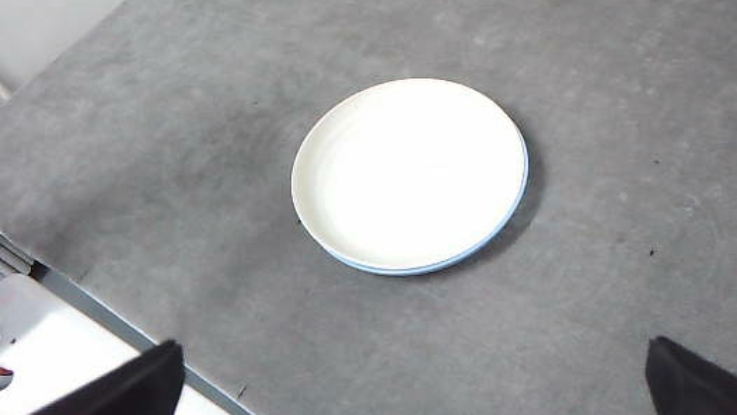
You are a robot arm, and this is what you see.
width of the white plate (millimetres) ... 196
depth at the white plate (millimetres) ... 560
